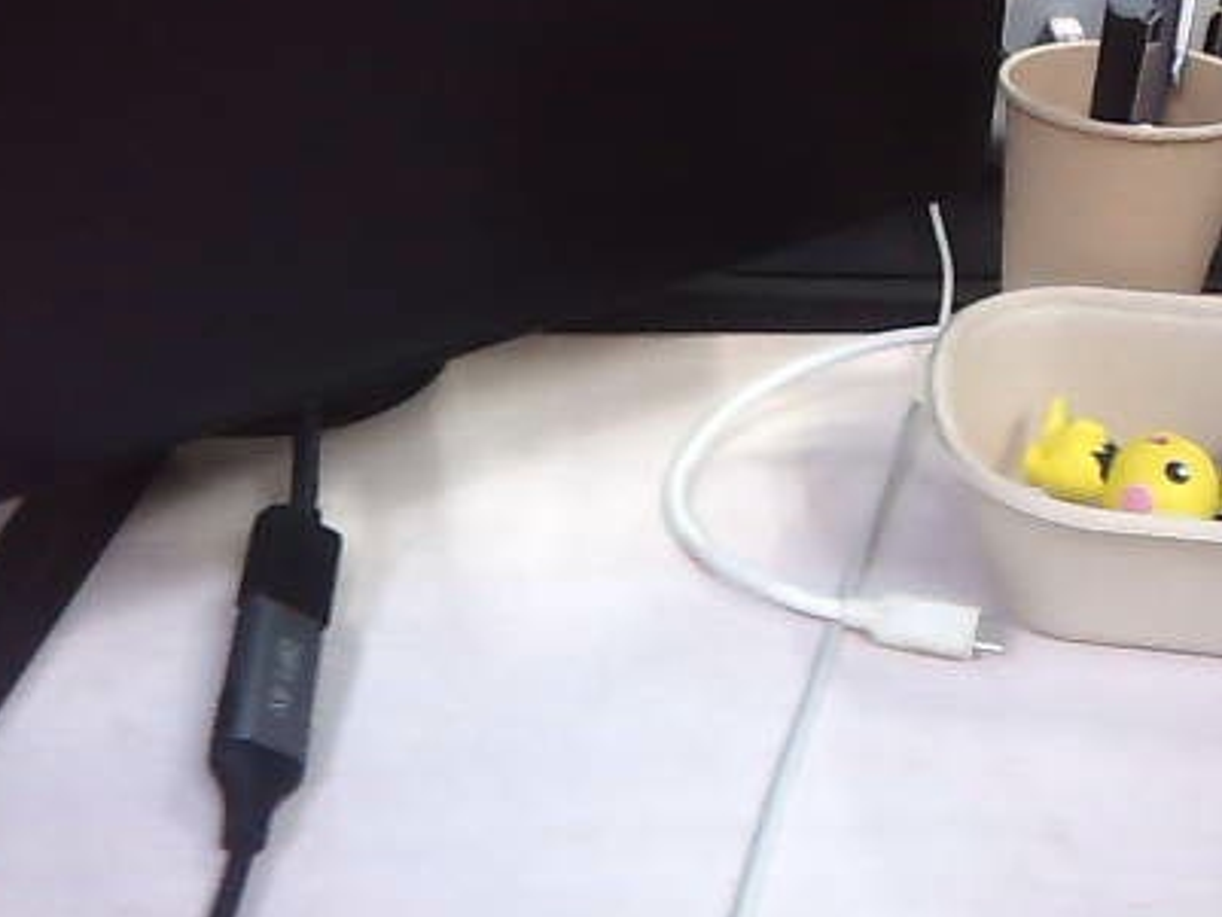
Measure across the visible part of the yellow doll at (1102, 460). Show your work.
Actual span: about 4.9 cm
Edge pixels: (1034, 439), (1220, 498)
Span in the image = sqrt((1220 - 1034)^2 + (498 - 439)^2) = 195 px
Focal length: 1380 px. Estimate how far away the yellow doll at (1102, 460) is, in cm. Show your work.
Distance = focal length * actual span / span in the image = 1380 * 4.9 / 195 = 34.7 cm
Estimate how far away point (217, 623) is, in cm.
32.7
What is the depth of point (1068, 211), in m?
0.383
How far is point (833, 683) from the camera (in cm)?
31.8
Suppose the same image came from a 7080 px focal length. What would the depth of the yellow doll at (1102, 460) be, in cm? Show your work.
Distance = focal length * actual span / span in the image = 7080 * 4.9 / 195 = 177.9 cm
